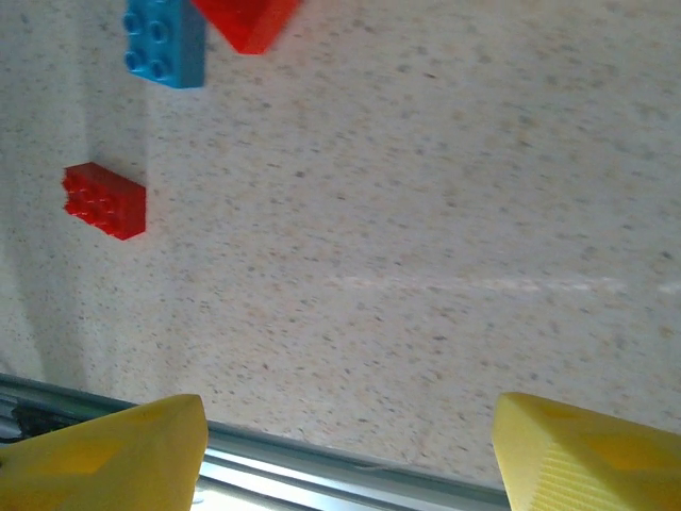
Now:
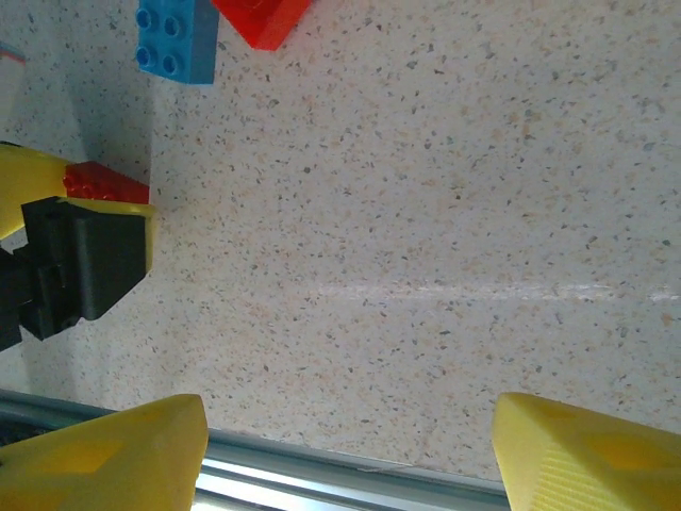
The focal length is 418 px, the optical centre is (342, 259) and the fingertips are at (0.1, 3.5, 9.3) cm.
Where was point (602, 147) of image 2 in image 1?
[600, 155]
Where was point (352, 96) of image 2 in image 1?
[343, 100]
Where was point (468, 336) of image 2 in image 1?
[463, 343]
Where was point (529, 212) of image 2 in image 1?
[524, 220]
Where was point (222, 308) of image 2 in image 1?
[222, 308]
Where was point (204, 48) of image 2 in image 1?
[193, 51]
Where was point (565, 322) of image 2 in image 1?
[561, 331]
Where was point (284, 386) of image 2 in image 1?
[284, 385]
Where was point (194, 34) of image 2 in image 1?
[181, 38]
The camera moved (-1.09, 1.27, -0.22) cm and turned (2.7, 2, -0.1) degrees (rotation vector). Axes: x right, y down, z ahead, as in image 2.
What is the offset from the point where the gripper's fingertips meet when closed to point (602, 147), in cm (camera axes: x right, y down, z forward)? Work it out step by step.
Match in image 1: (600, 155)
Lens distortion: small
Corrected for the turn = (600, 155) rotated by (-2.7, -2, 0.1) degrees = (578, 178)
Parallax in y = 178 - 147 = 31 px
Pixels from centre = 178 - 259 = -81 px
Depth = (focal length · move down - pixels from centre · move ahead) / parallax = (418 · 1.27 - (-81) · (-0.22)) / 31 = (530.86 - 17.82) / 31 = 513.04 / 31 = 16.5 cm
Right of the camera ≈ 10.4 cm
Down from the camera ≈ -4.5 cm
From the fingertips = (right, down, depth) - fingertips = (10.4, -4.5, 16.5) - (0.1, 3.5, 9.3) = (10.3, -8.0, 7.2) cm
Would the fingertips close on that exact spot? no
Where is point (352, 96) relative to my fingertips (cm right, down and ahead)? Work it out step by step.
Match in image 1: (343, 100)
Lens distortion: small
Corrected for the turn = (343, 100) rotated by (-2.7, -2, 0.1) degrees = (329, 122)
Parallax in y = 122 - 96 = 26 px
Pixels from centre = 122 - 259 = -137 px
Depth = (focal length · move down - pixels from centre · move ahead) / parallax = (418 · 1.27 - (-137) · (-0.22)) / 26 = (530.86 - 30.14) / 26 = 500.72 / 26 = 19.3 cm
Right of the camera = (x - centre x) · depth / focal length = (352 - 342) · 19.3 / 418 = 0.5 cm
Down from the camera = (y - centre y) · depth / focal length = (96 - 259) · 19.3 / 418 = -7.5 cm
From the fingertips = (right, down, depth) - fingertips = (0.5, -7.5, 19.3) - (0.1, 3.5, 9.3) = (0.4, -11.0, 10.0) cm
Would the fingertips close on that exact spot? no
